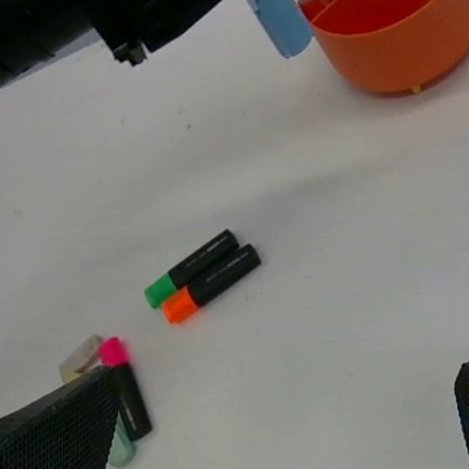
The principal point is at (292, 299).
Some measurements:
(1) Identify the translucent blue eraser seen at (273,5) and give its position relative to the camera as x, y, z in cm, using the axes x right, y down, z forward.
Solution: [-1.2, -18.6, 36.1]
